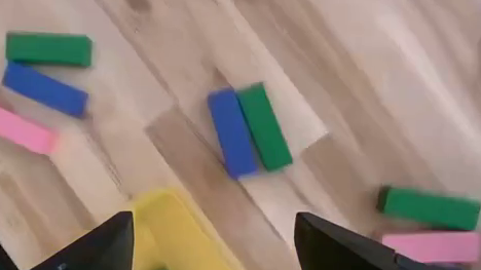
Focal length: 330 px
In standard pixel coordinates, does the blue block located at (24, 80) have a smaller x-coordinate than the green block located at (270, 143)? yes
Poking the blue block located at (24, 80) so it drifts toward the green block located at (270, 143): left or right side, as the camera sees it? left
